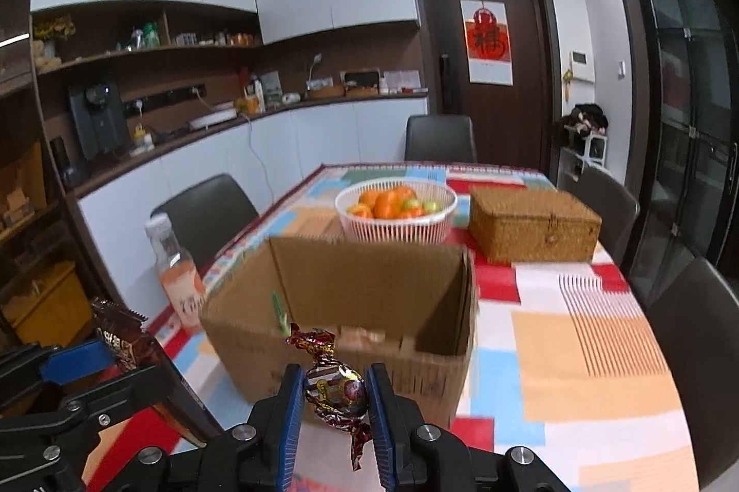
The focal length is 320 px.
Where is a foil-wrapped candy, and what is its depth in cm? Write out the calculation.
Location: (334, 387)
Endpoints: (313, 404), (359, 374)
Apparent span = √((359 − 313)² + (404 − 374)²) = 55 px
Actual span ≈ 1.9 cm
Distance from the camera = focal length × actual span ÷ apparent span = 320 × 1.9 ÷ 55 = 11.1 cm
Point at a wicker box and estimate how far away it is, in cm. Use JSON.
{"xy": [514, 224], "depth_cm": 47.3}
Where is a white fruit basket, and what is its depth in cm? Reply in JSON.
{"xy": [431, 229], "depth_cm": 55.5}
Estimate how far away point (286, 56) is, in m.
1.864
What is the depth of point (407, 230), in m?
0.545
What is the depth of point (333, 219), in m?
0.763
